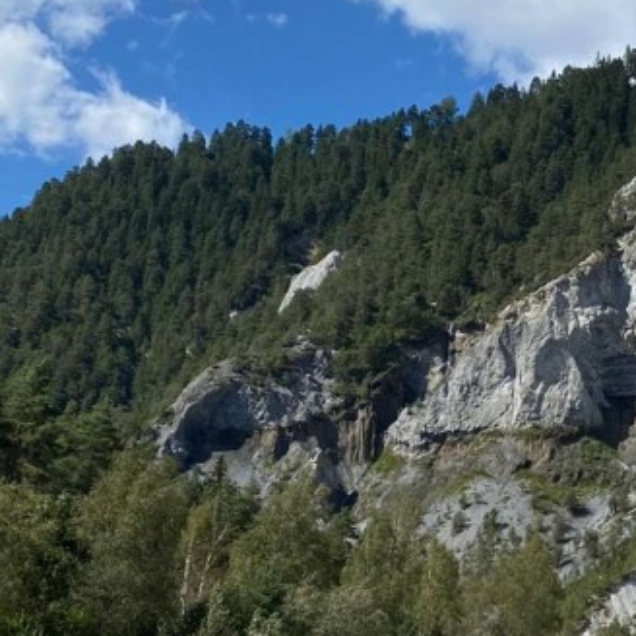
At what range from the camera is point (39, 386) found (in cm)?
5717

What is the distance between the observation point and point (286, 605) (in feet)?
127

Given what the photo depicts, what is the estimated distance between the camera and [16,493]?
37574 mm

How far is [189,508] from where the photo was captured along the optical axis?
49587 millimetres

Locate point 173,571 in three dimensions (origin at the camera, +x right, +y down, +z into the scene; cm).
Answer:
(-429, 757, 4044)

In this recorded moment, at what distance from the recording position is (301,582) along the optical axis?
4373cm

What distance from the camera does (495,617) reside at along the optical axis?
5414cm

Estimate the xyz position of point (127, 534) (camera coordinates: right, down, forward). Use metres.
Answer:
(-5.39, 6.17, 38.75)

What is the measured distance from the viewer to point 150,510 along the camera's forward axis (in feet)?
131

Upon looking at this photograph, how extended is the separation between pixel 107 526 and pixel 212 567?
8816 mm

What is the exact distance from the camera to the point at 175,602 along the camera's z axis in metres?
40.4

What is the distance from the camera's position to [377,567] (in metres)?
49.5

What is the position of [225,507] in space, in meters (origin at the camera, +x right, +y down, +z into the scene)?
(-3.63, 7.52, 53.71)
